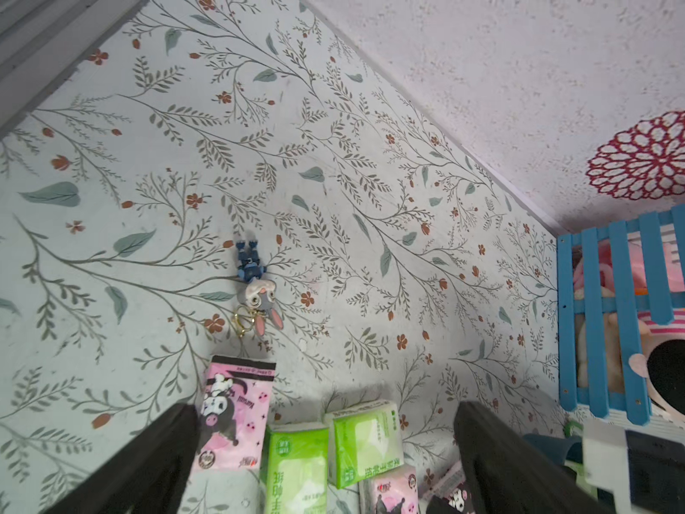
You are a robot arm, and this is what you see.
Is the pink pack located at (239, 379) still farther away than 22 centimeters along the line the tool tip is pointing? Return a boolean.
false
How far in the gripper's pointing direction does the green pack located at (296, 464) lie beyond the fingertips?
7 centimeters
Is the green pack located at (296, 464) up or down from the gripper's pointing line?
down
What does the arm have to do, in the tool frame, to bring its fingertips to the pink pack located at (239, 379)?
left: 8 centimeters, down: 10 centimeters and forward: 10 centimeters
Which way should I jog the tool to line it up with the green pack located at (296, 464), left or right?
left
